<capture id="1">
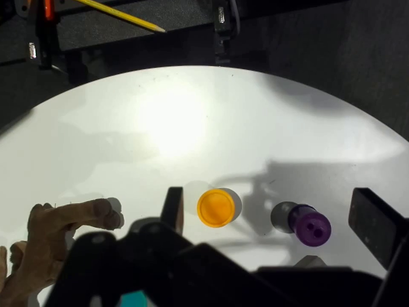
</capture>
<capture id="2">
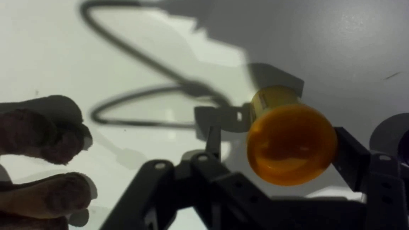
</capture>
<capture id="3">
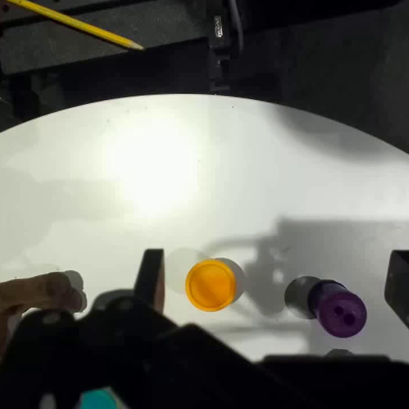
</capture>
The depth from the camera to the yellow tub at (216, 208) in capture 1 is 15.9 in.
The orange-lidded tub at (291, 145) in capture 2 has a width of 1.9 in.
